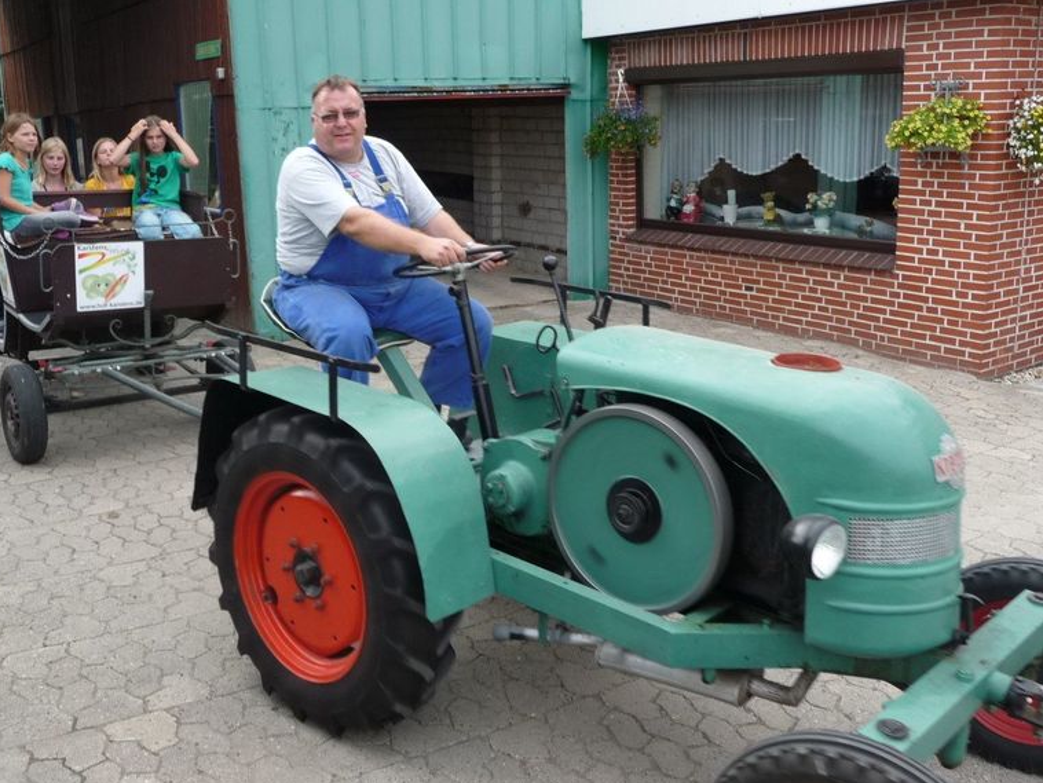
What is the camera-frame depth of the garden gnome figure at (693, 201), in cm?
953.1
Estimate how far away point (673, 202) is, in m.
9.73
